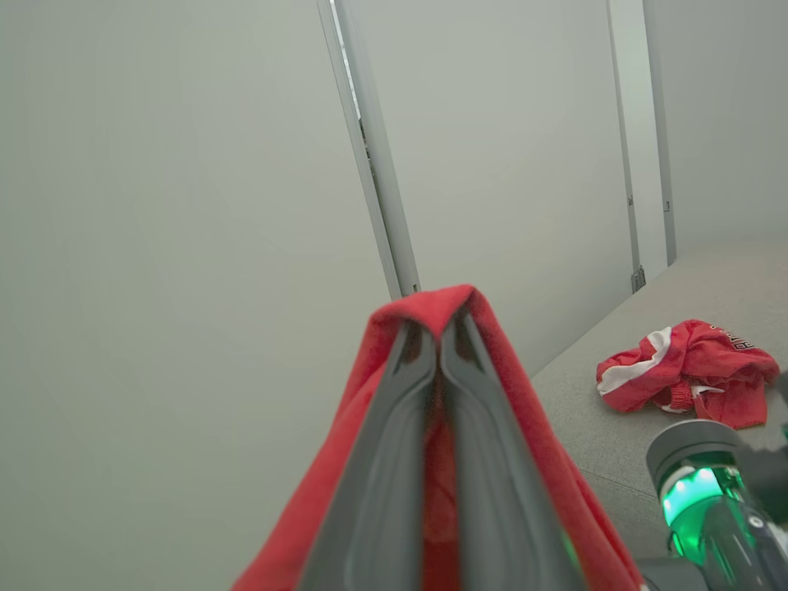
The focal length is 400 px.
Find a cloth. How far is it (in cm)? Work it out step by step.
Position in the image: (694, 368)
Opposite edges: (682, 412), (695, 319)
Size in pixels = √((695 - 682)² + (412 - 319)²) = 94 px
Physical size ≈ 11.0 cm
Depth = focal length · physical size / size in pixels = 400 · 11.0 / 94 = 46.8 cm
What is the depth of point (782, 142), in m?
1.08
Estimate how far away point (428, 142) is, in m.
0.79
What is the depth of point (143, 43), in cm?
46.7
